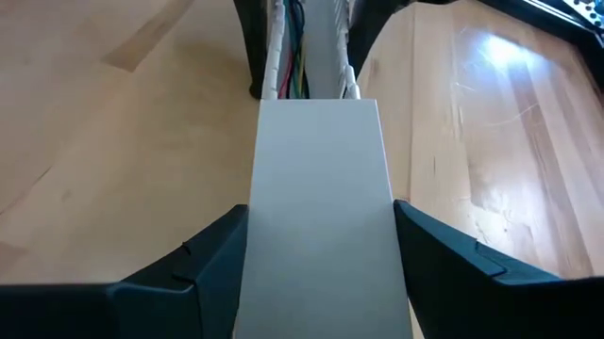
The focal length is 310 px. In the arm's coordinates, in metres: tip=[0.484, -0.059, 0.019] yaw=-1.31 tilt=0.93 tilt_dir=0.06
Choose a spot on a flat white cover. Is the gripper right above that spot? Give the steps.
Flat white cover: at (319, 188)
Where the gripper would land: (331, 222)
Gap right in the image: about -0.009 m
Gap up in the image: about 0.005 m
Image right, in the arm's axes = (cos(yaw), sin(yaw)) = (cos(-1.31), sin(-1.31)) = (0.258, -0.966)
Image up, in the arm's axes = (-sin(yaw), cos(yaw)) = (0.966, 0.258)
Move = gap right * image right + gap up * image up = -0.009 * (0.258, -0.966) + 0.005 * (0.966, 0.258) = (0.003, 0.010) m
New position = tip + move = (0.484, -0.059) + (0.003, 0.010) = (0.487, -0.049) m
Length of the move = sqrt(0.003^2 + 0.010^2) = 0.010 m
Lined up (within 0.02 m)? 0.010 < 0.02, so yes
